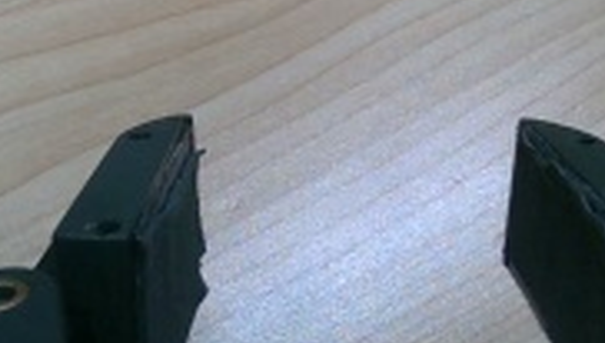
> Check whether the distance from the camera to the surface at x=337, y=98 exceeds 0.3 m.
No.
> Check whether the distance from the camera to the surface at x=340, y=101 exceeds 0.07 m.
Yes.
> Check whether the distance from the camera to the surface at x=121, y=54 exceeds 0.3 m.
No.
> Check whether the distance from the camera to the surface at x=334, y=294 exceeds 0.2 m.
No.
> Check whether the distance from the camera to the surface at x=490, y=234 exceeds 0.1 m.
Yes.
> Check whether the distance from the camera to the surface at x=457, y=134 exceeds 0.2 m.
No.
